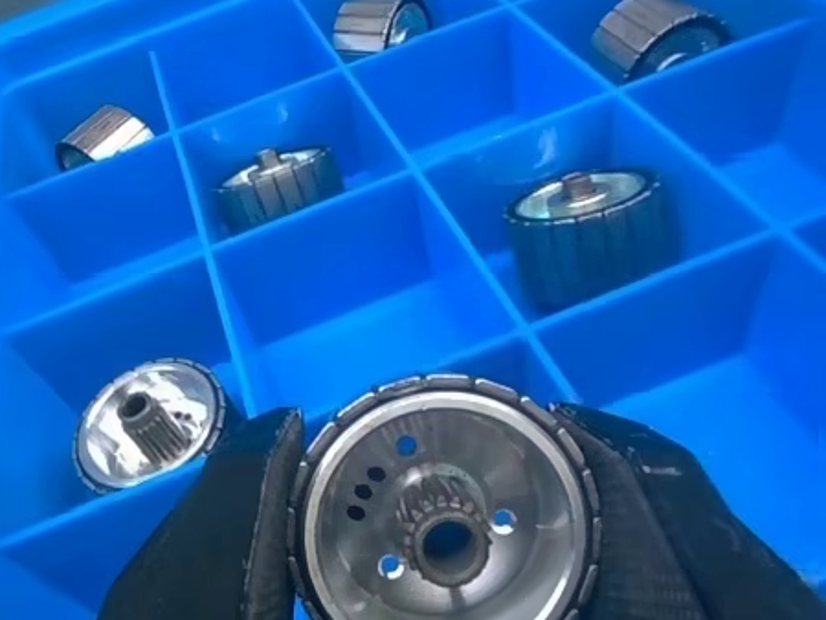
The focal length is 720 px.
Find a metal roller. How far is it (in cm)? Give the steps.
Pixel: (445, 529)
Edges: (290, 531), (599, 531)
Size in pixels = 599 - 290 = 309 px
Physical size ~ 3.8 cm
Depth = focal length * physical size / size in pixels = 720 * 3.8 / 309 = 8.9 cm
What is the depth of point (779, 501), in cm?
13.0
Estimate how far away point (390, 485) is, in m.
0.09
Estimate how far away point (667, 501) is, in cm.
7.3
